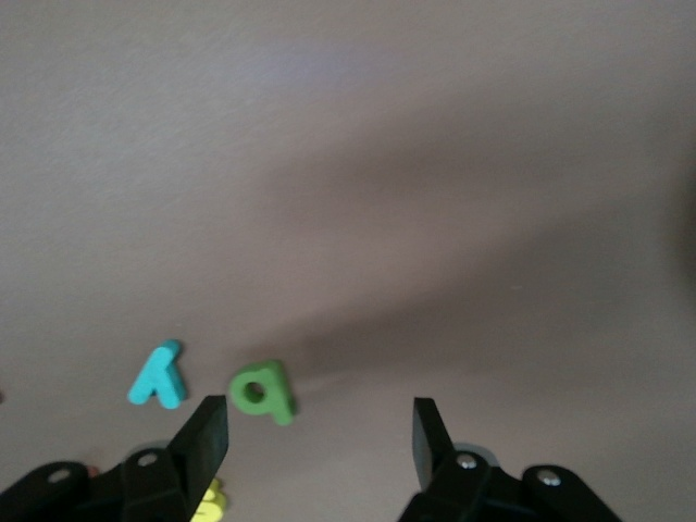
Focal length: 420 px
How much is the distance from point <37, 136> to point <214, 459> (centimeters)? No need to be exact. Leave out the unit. 15
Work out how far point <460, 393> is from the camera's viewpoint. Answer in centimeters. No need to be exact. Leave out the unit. 21
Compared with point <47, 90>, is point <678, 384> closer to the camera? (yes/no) no
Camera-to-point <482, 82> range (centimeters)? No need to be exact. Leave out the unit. 17
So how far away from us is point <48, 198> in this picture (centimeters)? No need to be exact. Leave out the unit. 18
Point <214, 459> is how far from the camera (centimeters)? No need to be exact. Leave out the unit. 14
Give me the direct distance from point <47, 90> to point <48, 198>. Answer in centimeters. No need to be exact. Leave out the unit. 4
